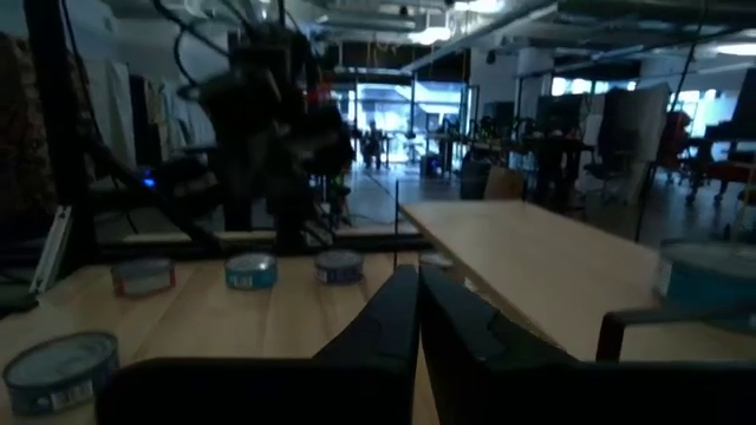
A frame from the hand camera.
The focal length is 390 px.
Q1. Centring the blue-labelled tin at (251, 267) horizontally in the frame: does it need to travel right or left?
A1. right

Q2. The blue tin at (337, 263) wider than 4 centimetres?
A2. Yes

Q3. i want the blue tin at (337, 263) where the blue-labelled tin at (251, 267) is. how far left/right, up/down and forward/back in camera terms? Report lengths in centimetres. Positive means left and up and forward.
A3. (13.1, -0.2, -2.9)

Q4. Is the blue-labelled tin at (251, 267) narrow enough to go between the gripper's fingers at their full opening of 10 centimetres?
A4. Yes

